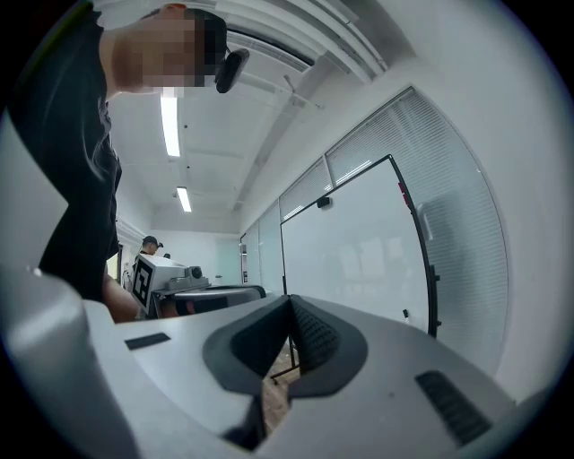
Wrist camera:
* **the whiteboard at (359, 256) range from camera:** 2.4 ft.
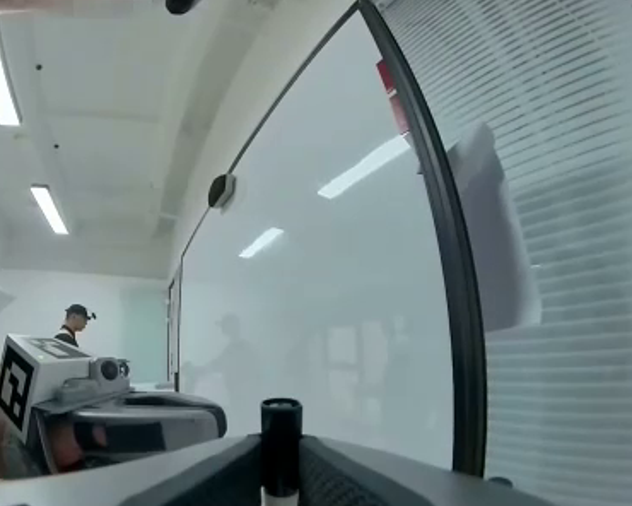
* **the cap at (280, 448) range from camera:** 0.3 ft.
